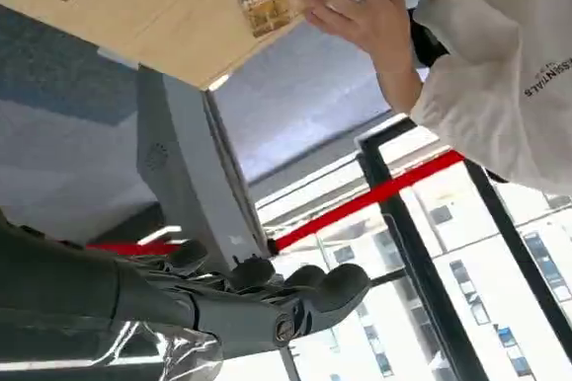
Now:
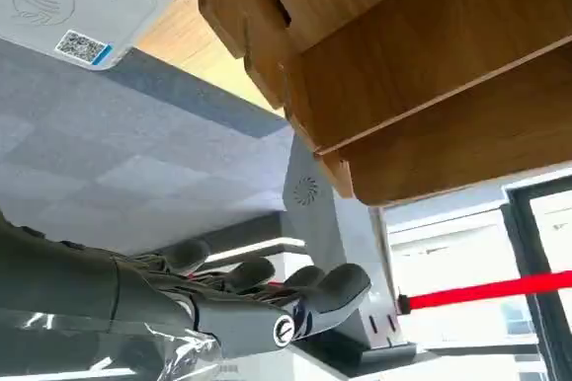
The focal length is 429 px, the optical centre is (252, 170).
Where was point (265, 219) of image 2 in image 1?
[150, 211]
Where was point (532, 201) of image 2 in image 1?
[381, 148]
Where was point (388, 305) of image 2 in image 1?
[253, 246]
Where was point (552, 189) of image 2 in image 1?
[395, 132]
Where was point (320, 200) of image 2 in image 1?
[171, 162]
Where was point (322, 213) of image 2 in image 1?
[175, 174]
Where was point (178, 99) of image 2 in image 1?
[14, 93]
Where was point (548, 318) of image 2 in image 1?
[406, 238]
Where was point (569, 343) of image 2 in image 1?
[427, 260]
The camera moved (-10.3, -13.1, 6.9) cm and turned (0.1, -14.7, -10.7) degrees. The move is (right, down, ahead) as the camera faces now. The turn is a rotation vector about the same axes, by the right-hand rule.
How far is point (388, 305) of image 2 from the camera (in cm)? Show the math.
Match in image 1: (253, 246)
Lens distortion: small
With the camera's turn undone = (253, 246) rotated by (-0.1, 14.7, 10.7) degrees = (350, 258)
Disparity in y = 258 − 305 = -47 px
Pixels from centre = 258 − 170 = 88 px
Depth = (focal length × move down − pixels from centre × move ahead) ÷ disparity = (429 × (-13.1) − 88 × 6.9) ÷ (-47) = (-5619.9 − 607.2) ÷ (-47) = -6227.1 ÷ (-47) = 132.5 cm
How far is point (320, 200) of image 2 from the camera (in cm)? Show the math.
Match in image 1: (171, 162)
Lens distortion: small
With the camera's turn undone = (171, 162) rotated by (-0.1, 14.7, 10.7) degrees = (284, 158)
Disparity in y = 158 − 200 = -42 px
Pixels from centre = 158 − 170 = -12 px
Depth = (focal length × move down − pixels from centre × move ahead) ÷ disparity = (429 × (-13.1) − (-12) × 6.9) ÷ (-42) = (-5619.9 − (-82.8)) ÷ (-42) = -5537.1 ÷ (-42) = 131.8 cm
